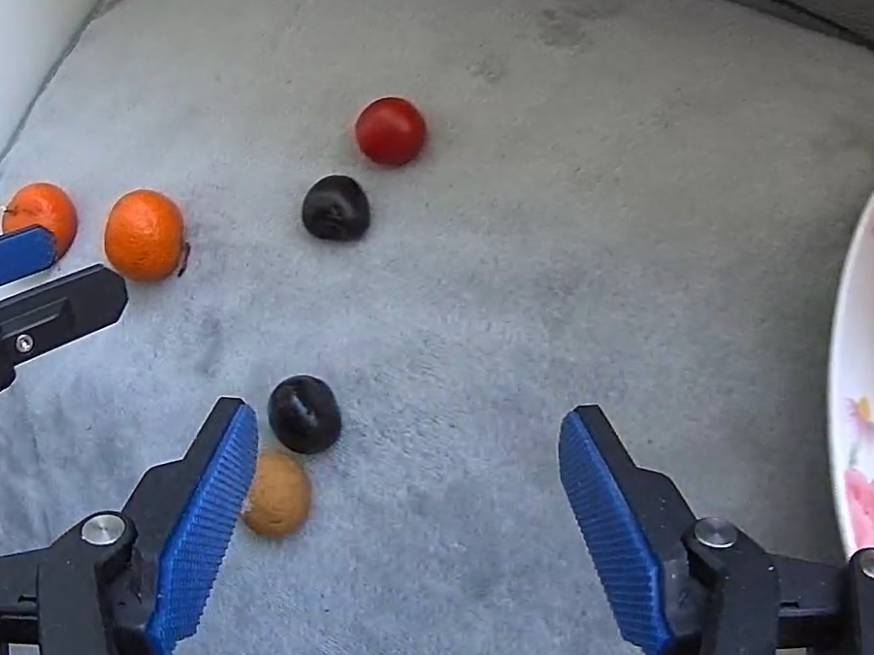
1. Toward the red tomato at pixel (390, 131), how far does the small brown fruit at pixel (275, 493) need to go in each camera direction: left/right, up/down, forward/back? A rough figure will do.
1 inch to the right; 4 inches up; 2 inches forward
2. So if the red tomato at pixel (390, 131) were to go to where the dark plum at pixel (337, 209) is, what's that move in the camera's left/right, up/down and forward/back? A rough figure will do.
1 inch to the left; 1 inch down; 0 inches back
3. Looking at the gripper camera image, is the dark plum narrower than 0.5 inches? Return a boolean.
False
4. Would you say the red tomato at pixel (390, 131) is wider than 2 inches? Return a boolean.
False
